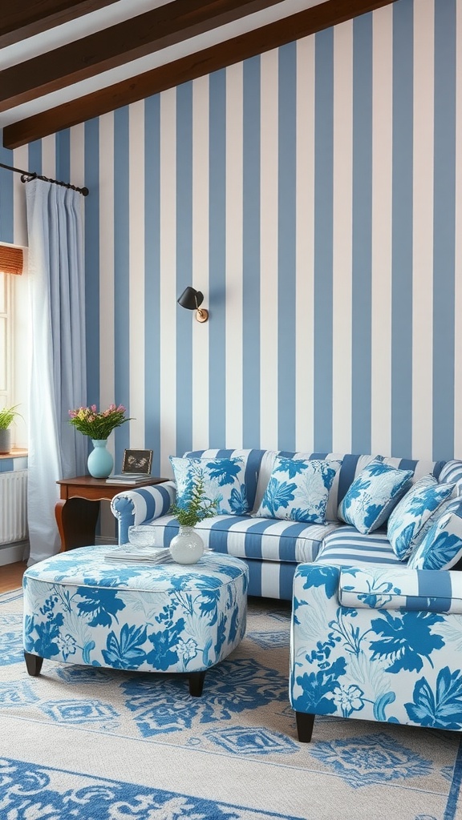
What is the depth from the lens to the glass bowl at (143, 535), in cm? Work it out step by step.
Edges: (128, 536), (155, 536)
Real size across the line of sight ≈ 15.0 cm
Size in pixels = 155 - 128 = 27 px
Focal length ≈ 780 px
Distance = focal length · real size / size in pixels = 780 · 15.0 / 27 = 433.3 cm
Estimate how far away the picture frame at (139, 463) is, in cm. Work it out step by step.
Edges: (122, 463), (152, 463)
Real size across the line of sight ≈ 20.1 cm
Size in pixels = 152 - 122 = 30 px
Distance = focal length · real size / size in pixels = 780 · 20.1 / 30 = 522.6 cm
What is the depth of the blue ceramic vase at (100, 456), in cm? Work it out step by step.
Edges: (100, 439), (100, 478)
Real size across the line of sight ≈ 25.7 cm
Size in pixels = 478 - 439 = 39 px
Distance = focal length · real size / size in pixels = 780 · 25.7 / 39 = 514.0 cm
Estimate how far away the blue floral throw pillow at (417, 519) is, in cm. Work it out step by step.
Edges: (450, 484), (398, 559)
Real size across the line of sight ≈ 38.8 cm
Size in pixels = √((450 - 398)² + (559 - 484)²) = 91 px
Distance = focal length · real size / size in pixels = 780 · 38.8 / 91 = 332.6 cm
